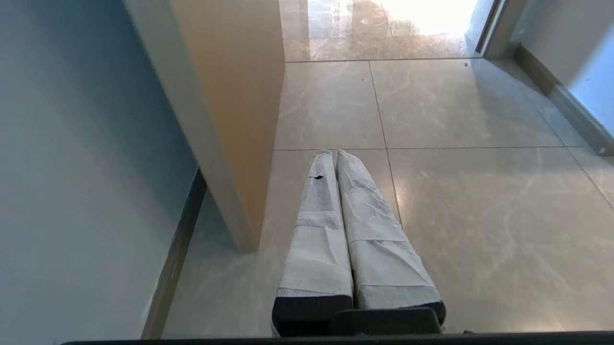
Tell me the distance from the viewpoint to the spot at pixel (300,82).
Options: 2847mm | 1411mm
1411mm

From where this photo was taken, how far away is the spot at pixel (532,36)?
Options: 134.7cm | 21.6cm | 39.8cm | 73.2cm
134.7cm

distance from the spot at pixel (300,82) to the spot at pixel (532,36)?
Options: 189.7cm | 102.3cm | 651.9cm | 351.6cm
102.3cm

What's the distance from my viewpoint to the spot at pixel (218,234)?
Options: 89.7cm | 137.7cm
89.7cm

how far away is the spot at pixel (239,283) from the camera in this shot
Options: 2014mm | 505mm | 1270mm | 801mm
801mm

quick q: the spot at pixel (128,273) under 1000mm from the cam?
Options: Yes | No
Yes

